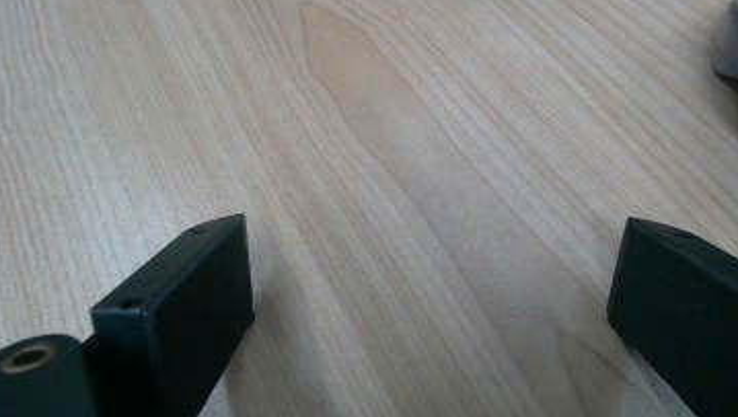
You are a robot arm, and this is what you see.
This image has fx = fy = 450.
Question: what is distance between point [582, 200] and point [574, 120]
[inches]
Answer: 1.0 in

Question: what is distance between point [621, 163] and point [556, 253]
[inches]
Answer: 1.4 in

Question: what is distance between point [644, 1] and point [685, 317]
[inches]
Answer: 5.0 in

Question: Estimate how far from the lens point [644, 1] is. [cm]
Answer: 14.8 cm

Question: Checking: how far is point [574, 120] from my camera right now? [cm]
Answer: 12.4 cm

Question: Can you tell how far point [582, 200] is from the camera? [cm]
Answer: 11.2 cm

